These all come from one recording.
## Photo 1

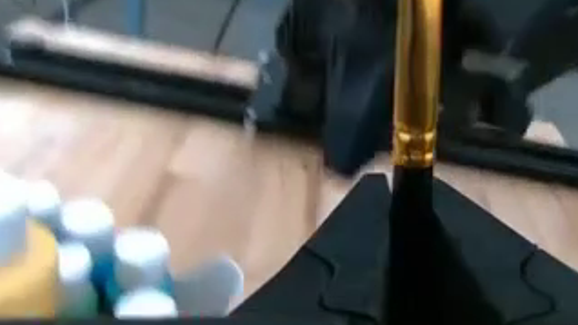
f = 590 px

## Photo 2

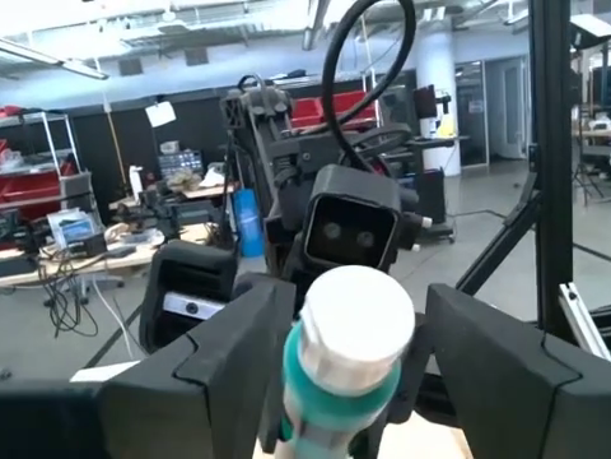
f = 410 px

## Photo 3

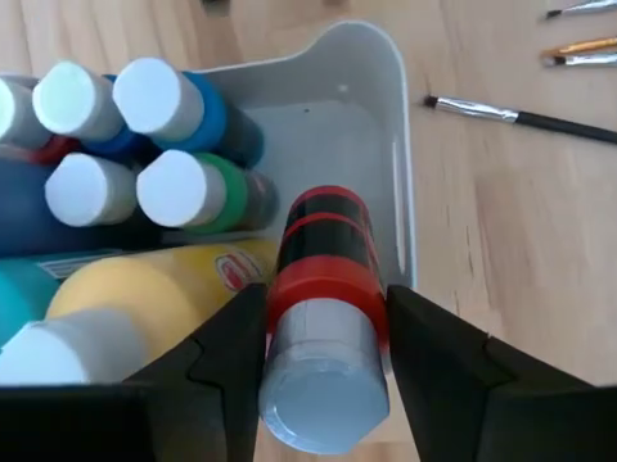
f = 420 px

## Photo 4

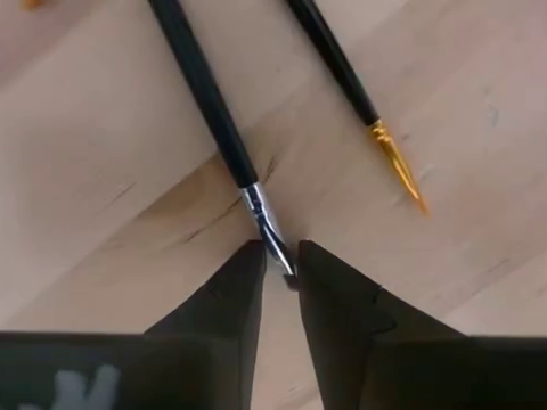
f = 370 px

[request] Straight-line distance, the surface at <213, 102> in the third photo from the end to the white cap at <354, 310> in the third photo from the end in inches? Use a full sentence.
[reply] Measured in 3D, the distance from the surface at <213, 102> in the third photo from the end to the white cap at <354, 310> in the third photo from the end is 190.7 inches.
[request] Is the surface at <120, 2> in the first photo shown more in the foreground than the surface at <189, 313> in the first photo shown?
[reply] Nope.
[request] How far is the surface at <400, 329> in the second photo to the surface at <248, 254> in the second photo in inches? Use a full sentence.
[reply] As the crow flies, the surface at <400, 329> in the second photo to the surface at <248, 254> in the second photo is 157.8 inches.
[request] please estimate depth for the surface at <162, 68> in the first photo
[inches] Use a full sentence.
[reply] The distance from the camera to the surface at <162, 68> in the first photo comes out to 28.7 inches.
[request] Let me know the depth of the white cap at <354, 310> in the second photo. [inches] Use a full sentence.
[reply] The estimated depth of the white cap at <354, 310> in the second photo from the camera is 3.9 inches.
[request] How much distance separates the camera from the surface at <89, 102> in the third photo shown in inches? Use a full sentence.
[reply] The surface at <89, 102> in the third photo shown sits 5.7 inches from the camera.
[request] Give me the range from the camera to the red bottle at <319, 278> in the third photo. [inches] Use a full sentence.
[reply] The red bottle at <319, 278> in the third photo lies at roughly 3.8 inches from the camera.
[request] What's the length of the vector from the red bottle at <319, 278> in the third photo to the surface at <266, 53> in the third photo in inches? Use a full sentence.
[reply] The direct distance between the red bottle at <319, 278> in the third photo and the surface at <266, 53> in the third photo works out to 7.3 inches.
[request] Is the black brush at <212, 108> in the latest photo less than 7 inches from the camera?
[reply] Yep.
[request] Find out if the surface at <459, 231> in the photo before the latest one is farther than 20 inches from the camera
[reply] Nope.
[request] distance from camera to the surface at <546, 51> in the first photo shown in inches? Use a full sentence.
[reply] The distance from the camera to the surface at <546, 51> in the first photo shown is 10.1 inches.
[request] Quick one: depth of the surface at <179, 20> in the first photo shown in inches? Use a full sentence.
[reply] The z-distance from the camera to the surface at <179, 20> in the first photo shown is 130.5 inches.
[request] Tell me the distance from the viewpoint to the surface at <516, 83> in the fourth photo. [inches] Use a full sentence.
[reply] The surface at <516, 83> in the fourth photo is at a depth of 4.0 inches.
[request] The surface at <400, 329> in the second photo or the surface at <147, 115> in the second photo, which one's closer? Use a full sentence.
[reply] Of the surface at <147, 115> in the second photo and the surface at <400, 329> in the second photo, the lower depth value goes to the surface at <400, 329> in the second photo.
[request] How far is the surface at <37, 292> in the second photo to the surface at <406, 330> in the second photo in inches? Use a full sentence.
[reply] The distance of the surface at <37, 292> in the second photo from the surface at <406, 330> in the second photo is about 189.6 inches.
